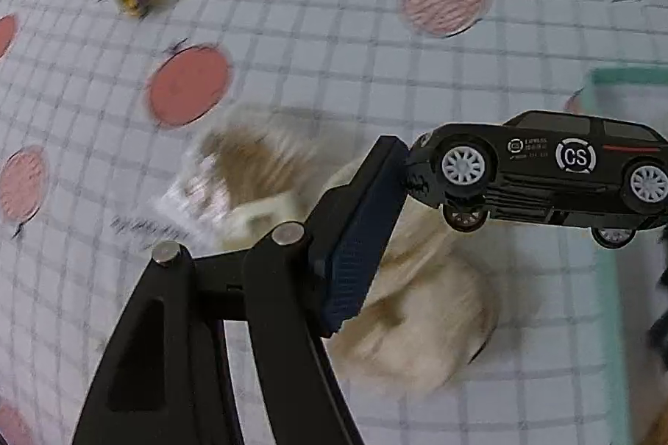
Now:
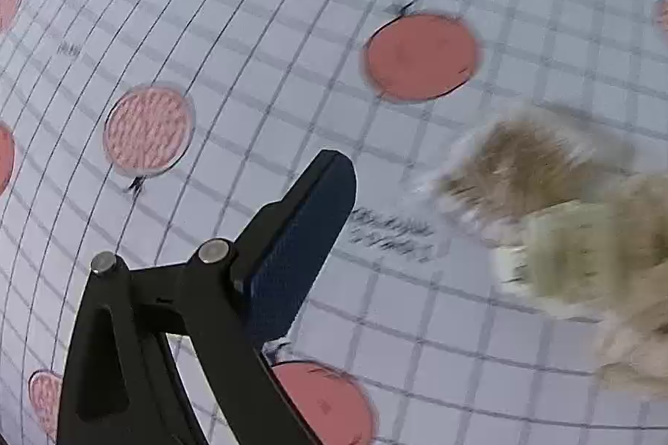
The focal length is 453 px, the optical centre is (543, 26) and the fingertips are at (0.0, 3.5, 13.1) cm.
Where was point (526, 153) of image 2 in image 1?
[231, 154]
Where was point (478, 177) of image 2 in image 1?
[199, 182]
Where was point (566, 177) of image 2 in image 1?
[277, 173]
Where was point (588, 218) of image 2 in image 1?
[271, 208]
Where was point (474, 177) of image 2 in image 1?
[196, 182]
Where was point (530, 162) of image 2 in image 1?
[236, 161]
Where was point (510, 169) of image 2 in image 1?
[220, 170]
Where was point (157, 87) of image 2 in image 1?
[25, 150]
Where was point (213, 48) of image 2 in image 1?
[55, 111]
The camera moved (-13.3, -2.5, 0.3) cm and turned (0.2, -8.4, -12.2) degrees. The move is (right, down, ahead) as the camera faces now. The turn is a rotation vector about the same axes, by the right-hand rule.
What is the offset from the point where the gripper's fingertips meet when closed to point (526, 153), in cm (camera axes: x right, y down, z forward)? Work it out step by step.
Same point in image 1: (231, 154)
Lens distortion: too large to triangulate
Depth ≈ 20.4 cm
Right of the camera ≈ -0.8 cm
Down from the camera ≈ 5.9 cm
Offset = (right, down, depth) - fingertips = (-0.8, 5.9, 20.4) - (0.0, 3.5, 13.1) = (-0.8, 2.4, 7.3) cm
Between the fingers? no
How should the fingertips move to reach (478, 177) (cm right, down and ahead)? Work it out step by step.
Same point in image 1: (199, 182)
Lens distortion: too large to triangulate
Depth ≈ 19.5 cm
Right of the camera ≈ -2.9 cm
Down from the camera ≈ 6.8 cm
Offset = (right, down, depth) - fingertips = (-2.9, 6.8, 19.5) - (0.0, 3.5, 13.1) = (-2.9, 3.3, 6.4) cm
Between the fingers? no
